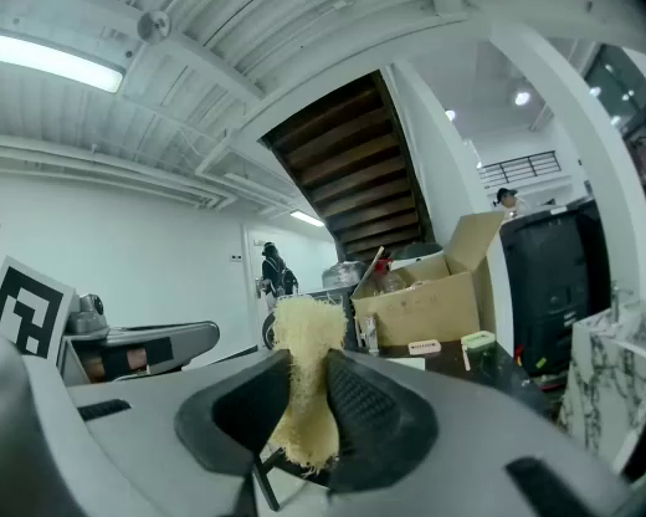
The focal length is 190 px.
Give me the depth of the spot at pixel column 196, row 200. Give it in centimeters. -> around 219.4 cm
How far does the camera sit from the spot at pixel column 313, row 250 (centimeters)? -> around 440.7 cm
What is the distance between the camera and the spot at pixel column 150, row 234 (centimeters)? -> around 167.3 cm
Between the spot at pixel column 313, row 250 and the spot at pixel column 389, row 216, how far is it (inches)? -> around 87.4 in
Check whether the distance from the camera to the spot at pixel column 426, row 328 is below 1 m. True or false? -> true
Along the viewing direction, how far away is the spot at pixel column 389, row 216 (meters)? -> around 2.551 m
